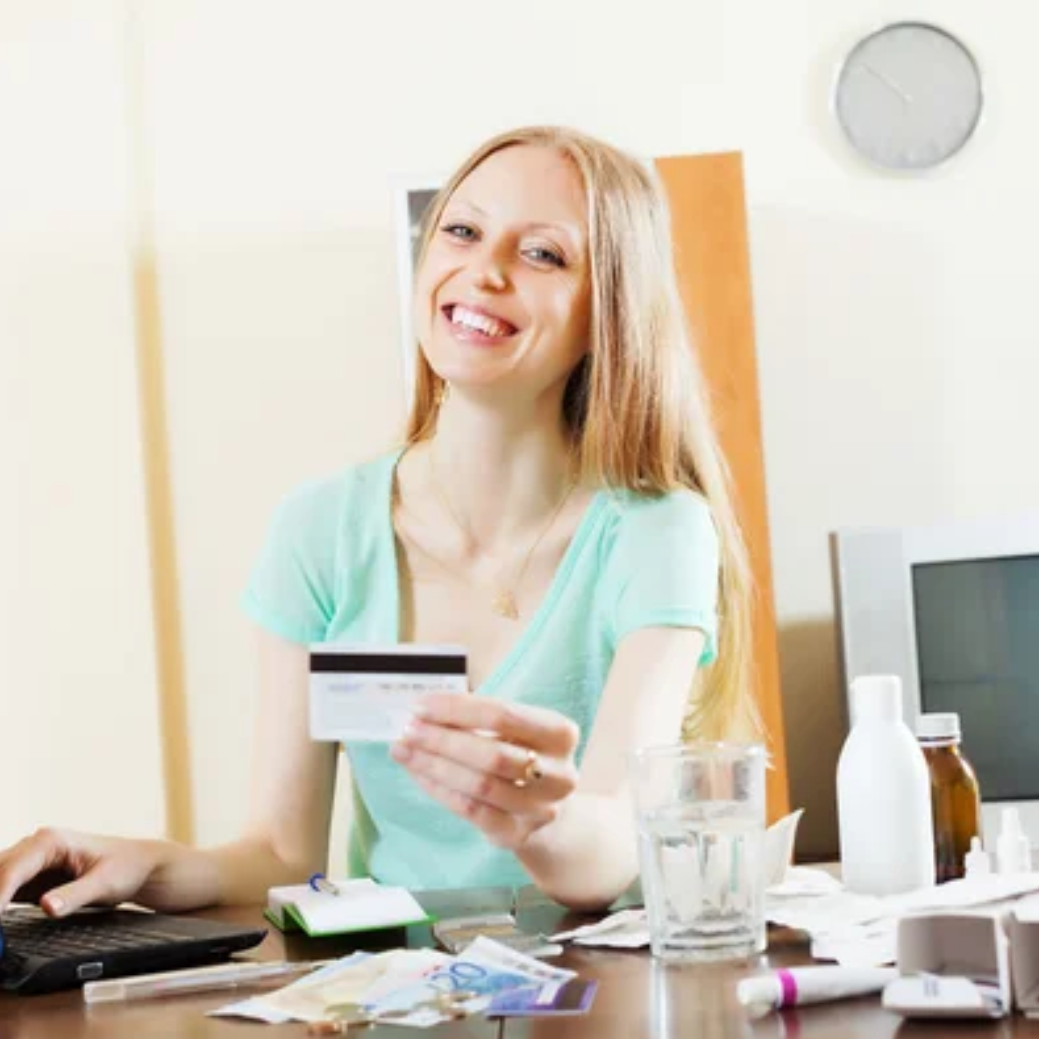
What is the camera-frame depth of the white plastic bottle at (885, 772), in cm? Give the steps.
Edges: (876, 674), (890, 895)
Physical size across the view ≈ 15.3 cm
Apparent size = √((890 − 876)² + (895 − 674)²) = 221 px
Focal length ≈ 1930 px
Depth = focal length × physical size ÷ apparent size = 1930 × 15.3 ÷ 221 = 133.6 cm
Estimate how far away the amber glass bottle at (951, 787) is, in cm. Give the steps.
Edges: (940, 712), (963, 875)
Physical size across the view ≈ 11.7 cm
Apparent size = √((963 − 940)² + (875 − 712)²) = 165 px
Depth = focal length × physical size ÷ apparent size = 1930 × 11.7 ÷ 165 = 136.9 cm
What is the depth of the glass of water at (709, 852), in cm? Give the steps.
Edges: (700, 744), (700, 963)
Physical size across the view ≈ 13.5 cm
Apparent size = 963 − 744 = 219 px
Depth = focal length × physical size ÷ apparent size = 1930 × 13.5 ÷ 219 = 119.0 cm
